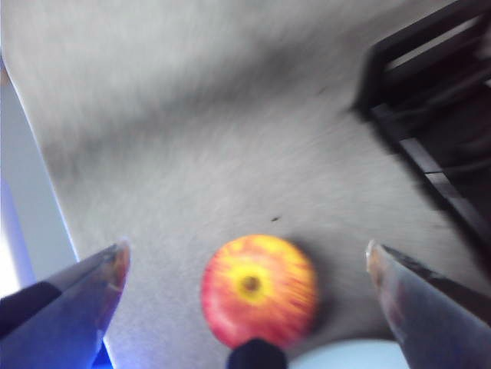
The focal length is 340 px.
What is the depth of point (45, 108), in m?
0.33
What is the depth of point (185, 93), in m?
0.32
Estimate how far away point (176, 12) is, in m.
0.36
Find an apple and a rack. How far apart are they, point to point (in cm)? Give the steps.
Apple: at (260, 289), depth ≈ 21.8 cm
Rack: at (438, 115), depth ≈ 25.6 cm
Difference across the image ≈ 17.6 cm
Depth difference = 25.6 - 21.8 = 3.8 cm
Distance = sqrt(difference across the image^2 + depth difference^2) = sqrt(17.6^2 + 3.8^2) = 18.0 cm
